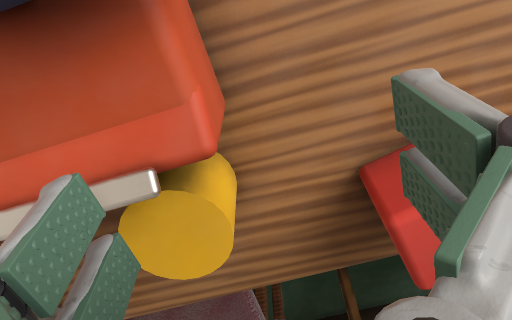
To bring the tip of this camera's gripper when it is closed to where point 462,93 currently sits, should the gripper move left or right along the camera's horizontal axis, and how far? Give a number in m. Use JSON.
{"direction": "right", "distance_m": 0.058}

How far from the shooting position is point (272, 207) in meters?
0.35

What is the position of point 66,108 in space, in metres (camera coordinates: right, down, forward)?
(-0.110, -0.030, 0.209)

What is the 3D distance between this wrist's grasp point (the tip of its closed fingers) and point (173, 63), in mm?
98

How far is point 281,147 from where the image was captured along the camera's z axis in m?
0.32

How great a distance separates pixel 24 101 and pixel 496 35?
0.33 meters

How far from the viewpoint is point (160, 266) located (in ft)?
0.92

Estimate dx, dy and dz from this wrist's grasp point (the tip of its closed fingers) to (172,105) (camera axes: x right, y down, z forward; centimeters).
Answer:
(-4.6, -4.1, 7.3)

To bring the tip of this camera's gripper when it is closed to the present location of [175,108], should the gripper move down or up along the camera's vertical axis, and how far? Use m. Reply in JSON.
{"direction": "up", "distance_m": 0.039}

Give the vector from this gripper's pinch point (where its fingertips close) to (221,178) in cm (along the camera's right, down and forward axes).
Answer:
(-2.6, 0.6, 15.5)

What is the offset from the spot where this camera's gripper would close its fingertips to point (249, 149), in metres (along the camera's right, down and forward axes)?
(-0.003, -0.018, 0.182)

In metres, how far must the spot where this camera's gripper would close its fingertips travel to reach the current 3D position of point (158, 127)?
0.10

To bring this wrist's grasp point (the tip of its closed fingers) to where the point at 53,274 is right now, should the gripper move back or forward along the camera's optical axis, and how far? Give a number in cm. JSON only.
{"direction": "back", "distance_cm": 3.2}

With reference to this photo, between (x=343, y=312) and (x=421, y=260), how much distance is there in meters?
1.46

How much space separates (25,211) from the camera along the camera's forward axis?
21.0cm

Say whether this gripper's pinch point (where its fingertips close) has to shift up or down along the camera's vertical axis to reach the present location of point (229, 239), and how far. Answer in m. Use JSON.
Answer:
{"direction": "down", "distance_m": 0.051}

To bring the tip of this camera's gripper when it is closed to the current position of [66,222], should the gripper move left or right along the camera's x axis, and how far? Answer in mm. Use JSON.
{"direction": "left", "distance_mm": 59}

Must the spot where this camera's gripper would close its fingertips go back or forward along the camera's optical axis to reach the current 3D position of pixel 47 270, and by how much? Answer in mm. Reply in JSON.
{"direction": "back", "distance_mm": 35}

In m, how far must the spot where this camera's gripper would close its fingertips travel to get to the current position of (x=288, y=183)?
0.20

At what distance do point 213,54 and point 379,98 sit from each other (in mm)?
140
